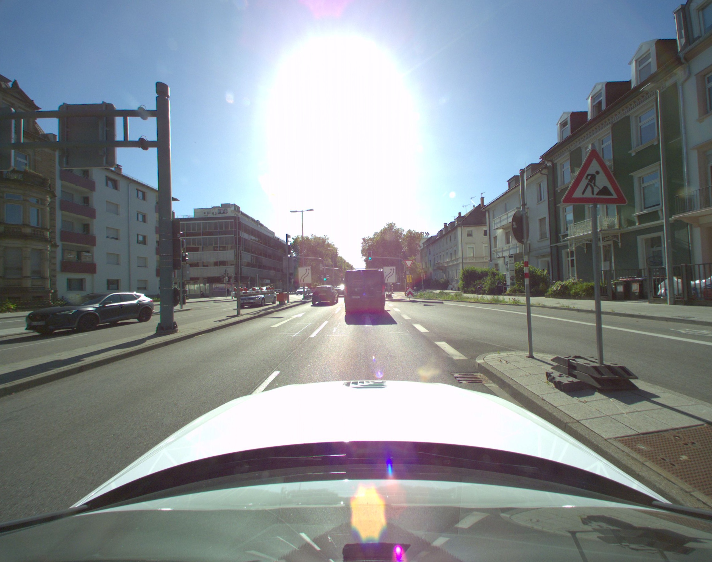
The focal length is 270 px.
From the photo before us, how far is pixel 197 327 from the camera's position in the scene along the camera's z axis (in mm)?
8941

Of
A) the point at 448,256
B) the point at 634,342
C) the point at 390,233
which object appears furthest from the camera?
the point at 390,233

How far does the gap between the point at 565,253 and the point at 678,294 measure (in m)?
13.1

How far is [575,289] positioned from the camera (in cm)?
1552

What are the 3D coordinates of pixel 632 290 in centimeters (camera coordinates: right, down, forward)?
(1355, 56, 1330)

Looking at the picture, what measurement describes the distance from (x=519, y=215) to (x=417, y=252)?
76.3 m

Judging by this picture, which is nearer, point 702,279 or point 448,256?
point 702,279

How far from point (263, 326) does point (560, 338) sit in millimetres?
9176

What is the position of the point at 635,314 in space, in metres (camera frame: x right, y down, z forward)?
(8.98, 1.15, 8.72)

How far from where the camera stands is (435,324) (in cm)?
954

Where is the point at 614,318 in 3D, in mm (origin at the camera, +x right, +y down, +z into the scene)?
(8172, 1252, 8602)

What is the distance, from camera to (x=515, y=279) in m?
22.8

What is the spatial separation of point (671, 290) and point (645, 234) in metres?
7.90

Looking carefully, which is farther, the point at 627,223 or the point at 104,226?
the point at 104,226

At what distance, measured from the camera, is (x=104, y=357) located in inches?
208

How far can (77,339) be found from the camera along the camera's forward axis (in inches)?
352

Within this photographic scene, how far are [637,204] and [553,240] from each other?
741 cm

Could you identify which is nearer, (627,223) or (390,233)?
(627,223)

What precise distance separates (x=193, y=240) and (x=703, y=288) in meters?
67.9

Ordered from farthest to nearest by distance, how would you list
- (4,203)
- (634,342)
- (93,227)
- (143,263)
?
(143,263), (93,227), (4,203), (634,342)

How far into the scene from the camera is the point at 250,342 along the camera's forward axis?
7123mm

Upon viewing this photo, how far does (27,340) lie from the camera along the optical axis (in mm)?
9239

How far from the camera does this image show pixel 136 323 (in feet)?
42.0
